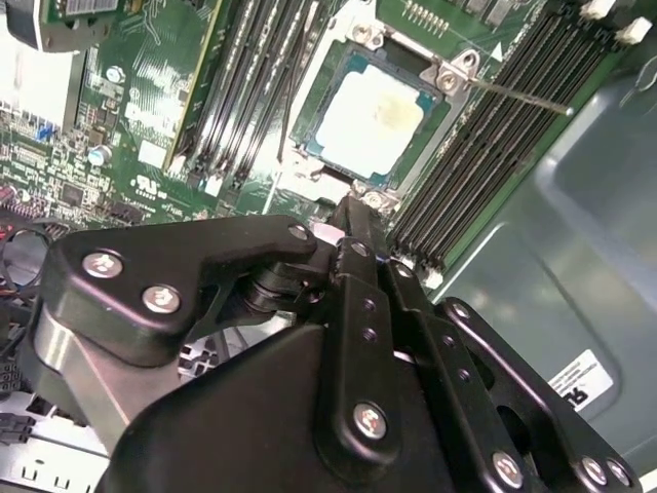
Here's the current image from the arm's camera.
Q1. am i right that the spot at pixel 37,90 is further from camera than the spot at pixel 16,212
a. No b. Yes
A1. a

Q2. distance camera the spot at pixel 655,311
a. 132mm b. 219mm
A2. a

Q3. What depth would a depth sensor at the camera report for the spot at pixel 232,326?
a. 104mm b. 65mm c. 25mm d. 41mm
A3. a

